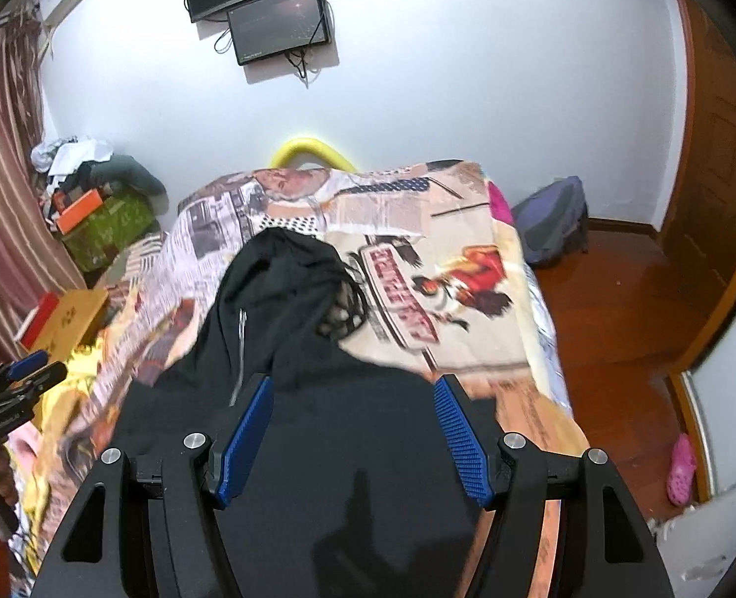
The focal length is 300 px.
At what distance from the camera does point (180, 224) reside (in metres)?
0.569

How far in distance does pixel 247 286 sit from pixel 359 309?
0.154 m

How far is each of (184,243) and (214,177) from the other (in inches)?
40.43

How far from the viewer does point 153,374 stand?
41.3 centimetres

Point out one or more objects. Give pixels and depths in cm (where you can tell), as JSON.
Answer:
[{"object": "backpack", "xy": [553, 220], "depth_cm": 107.5}, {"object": "pink shoe", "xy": [681, 467]}, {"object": "red box", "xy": [39, 319]}, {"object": "door", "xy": [716, 151]}]

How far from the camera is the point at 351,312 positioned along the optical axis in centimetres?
38.3

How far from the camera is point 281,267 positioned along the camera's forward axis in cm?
40.4

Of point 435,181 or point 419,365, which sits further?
point 435,181

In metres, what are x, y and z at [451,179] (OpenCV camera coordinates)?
(0.179, -0.255, 0.600)

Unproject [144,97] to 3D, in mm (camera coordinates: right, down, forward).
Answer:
(-1092, -1025, 961)

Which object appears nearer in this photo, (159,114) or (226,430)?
(226,430)

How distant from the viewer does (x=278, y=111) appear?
111.4cm

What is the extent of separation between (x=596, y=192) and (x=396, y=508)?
5.766 ft

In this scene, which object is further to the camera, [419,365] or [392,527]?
[419,365]

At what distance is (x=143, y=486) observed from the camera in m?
0.052

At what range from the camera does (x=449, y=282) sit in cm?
46.4

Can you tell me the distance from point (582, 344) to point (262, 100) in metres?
1.615

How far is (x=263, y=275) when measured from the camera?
1.300 ft
